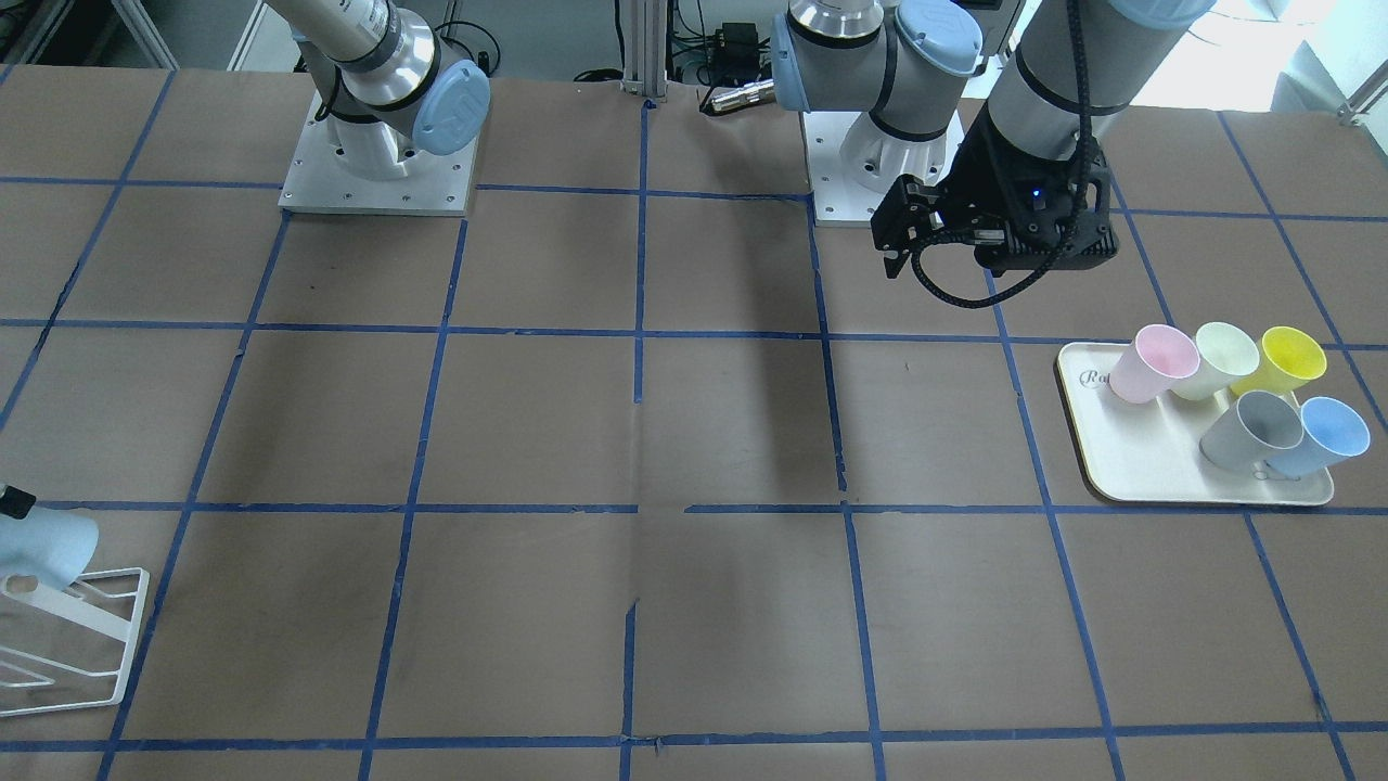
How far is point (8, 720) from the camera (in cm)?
71.4
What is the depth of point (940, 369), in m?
0.962
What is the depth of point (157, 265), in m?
0.990
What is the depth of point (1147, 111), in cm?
122.7
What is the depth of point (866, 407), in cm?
93.7
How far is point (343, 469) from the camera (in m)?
0.863
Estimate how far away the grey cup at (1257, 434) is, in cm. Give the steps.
Opposite edges: (1228, 467), (1286, 400)
Actual size ≈ 9.8 cm
Apparent size = √((1286 − 1228)² + (467 − 400)²) = 89 px
Focal length ≈ 760 px
Depth = focal length × actual size / apparent size = 760 × 9.8 / 89 = 83.7 cm
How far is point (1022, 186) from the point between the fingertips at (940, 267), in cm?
16.4
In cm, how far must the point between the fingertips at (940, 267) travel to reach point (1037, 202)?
16.5
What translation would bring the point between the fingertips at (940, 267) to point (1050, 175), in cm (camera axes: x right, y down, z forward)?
1.3, -2.8, -17.0
